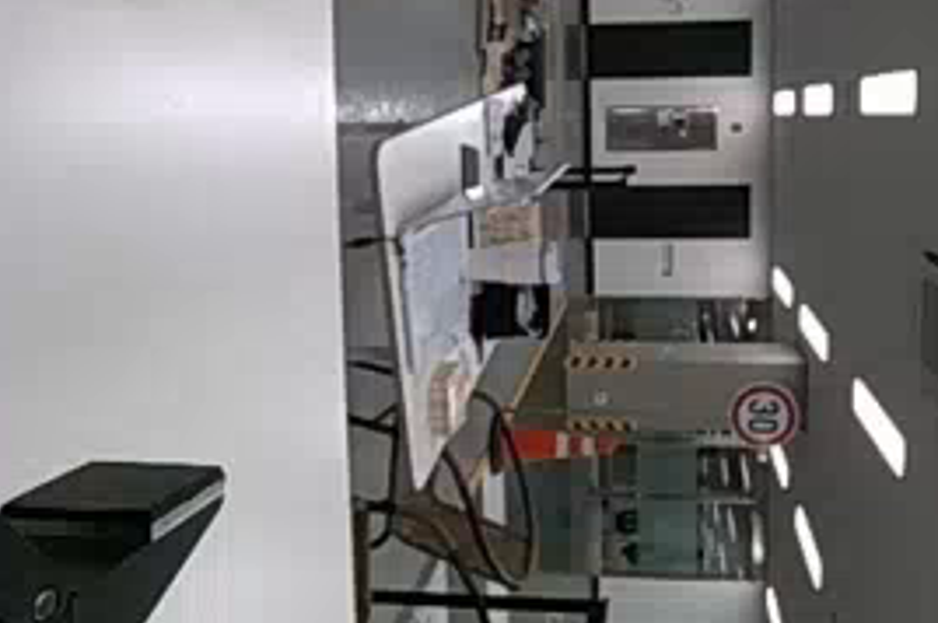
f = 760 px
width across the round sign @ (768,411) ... 0.42 metres
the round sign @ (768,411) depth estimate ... 5.02 metres
